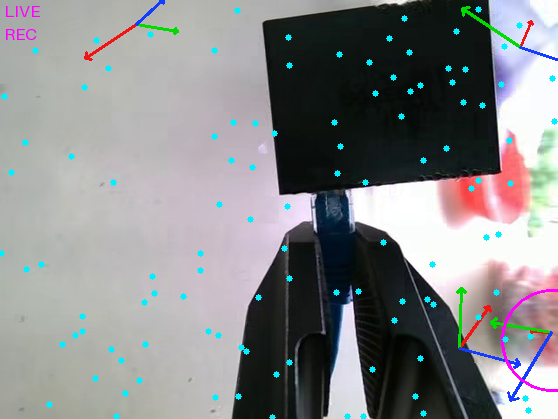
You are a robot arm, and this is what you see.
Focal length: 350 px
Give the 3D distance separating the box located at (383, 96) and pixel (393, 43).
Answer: ~1.2 cm
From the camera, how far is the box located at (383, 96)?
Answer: ~7.9 cm
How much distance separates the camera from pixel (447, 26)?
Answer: ~7.5 cm
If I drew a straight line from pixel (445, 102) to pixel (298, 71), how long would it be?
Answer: ~3.4 cm
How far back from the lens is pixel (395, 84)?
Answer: ~7.8 cm
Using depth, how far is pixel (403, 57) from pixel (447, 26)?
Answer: ~1.1 cm
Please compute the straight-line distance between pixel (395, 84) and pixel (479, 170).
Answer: ~2.7 cm
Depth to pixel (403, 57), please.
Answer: ~7.7 cm
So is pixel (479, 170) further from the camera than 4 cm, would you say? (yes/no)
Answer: yes
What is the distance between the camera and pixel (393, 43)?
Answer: ~7.7 cm
